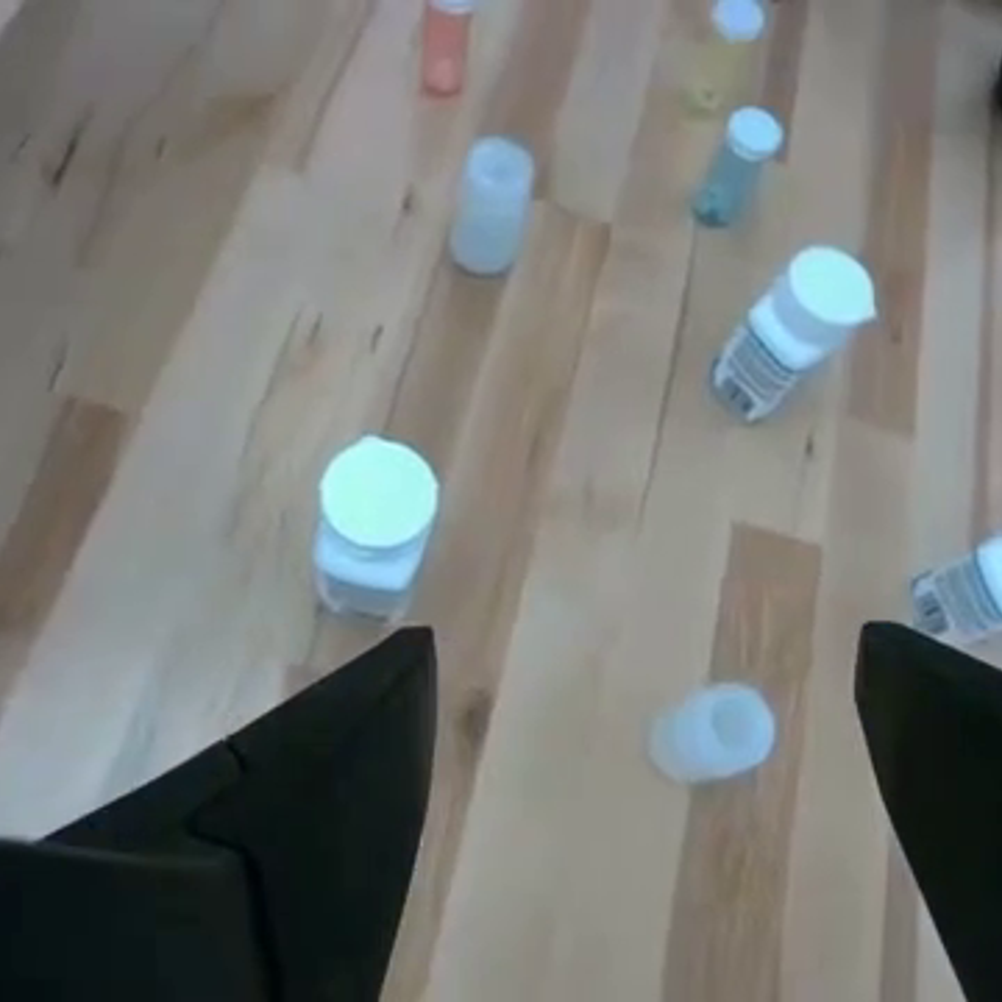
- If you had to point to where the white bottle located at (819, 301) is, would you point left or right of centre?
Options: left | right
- right
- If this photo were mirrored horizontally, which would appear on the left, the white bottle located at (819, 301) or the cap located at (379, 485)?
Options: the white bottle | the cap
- the white bottle
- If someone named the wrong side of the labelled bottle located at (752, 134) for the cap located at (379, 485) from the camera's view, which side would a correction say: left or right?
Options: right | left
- left
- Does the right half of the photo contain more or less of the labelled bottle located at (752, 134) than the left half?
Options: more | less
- more
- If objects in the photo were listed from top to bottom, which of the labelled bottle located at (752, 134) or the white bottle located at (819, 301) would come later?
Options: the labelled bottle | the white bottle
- the white bottle
